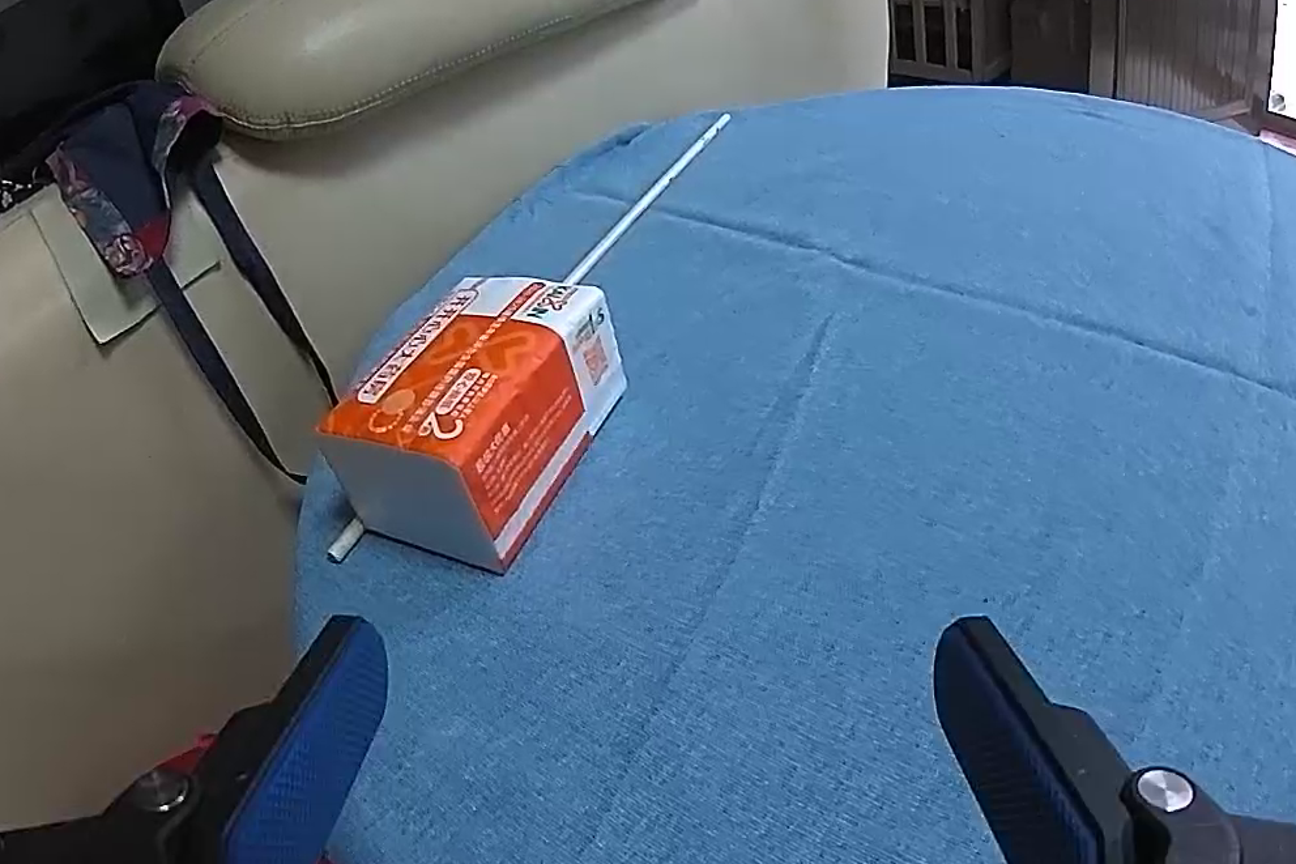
the cardboard box at (456, 443) how wide
9.9 centimetres
How long is the cardboard box at (456, 443), measured along its longest visible side?
14.3 centimetres
Depth reading at the long thin white stick at (346, 539)?
37.0 centimetres
The cardboard box at (456, 443) and the blue cloth: which one is nearer to the camera?
the cardboard box
